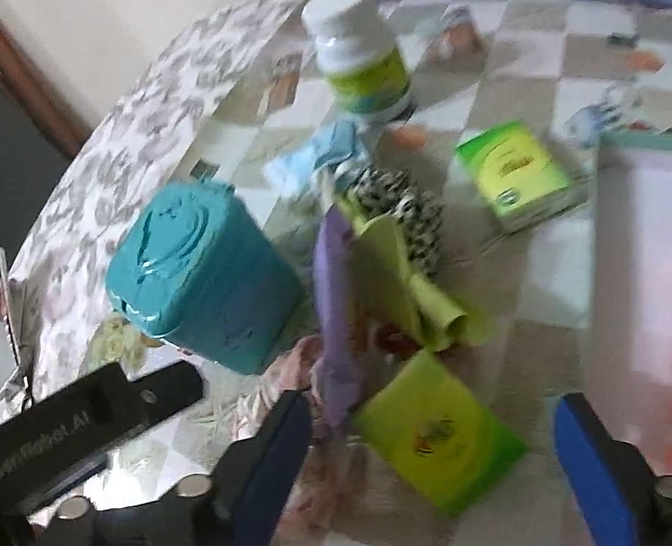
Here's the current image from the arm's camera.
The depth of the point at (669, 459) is 0.12 metres.
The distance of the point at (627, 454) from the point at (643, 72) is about 0.32 metres.
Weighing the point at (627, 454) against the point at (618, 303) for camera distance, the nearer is the point at (627, 454).
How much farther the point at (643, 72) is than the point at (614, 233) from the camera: 0.04 metres.
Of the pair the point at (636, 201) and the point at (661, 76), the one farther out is the point at (661, 76).
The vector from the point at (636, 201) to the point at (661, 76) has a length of 0.14 metres.
